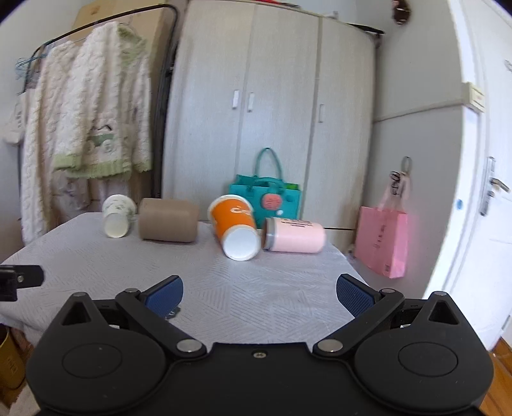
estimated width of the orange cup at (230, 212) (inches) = 2.7
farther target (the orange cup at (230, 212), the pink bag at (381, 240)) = pink bag
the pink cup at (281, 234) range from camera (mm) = 409
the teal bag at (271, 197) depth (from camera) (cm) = 92.7
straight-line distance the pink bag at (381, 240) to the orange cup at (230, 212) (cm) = 76.2
